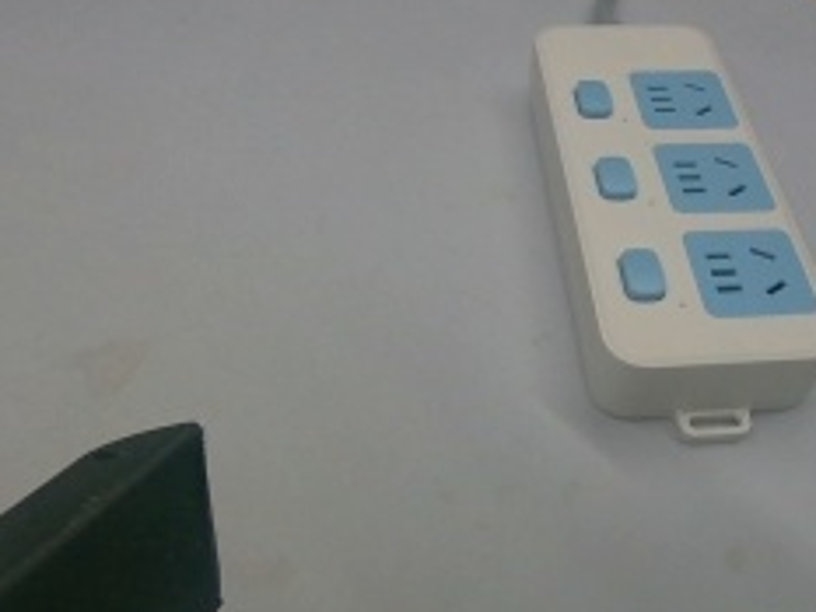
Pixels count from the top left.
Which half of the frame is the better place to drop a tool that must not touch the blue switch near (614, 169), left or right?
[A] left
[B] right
[A] left

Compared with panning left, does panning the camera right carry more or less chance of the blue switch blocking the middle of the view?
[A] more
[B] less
[A] more

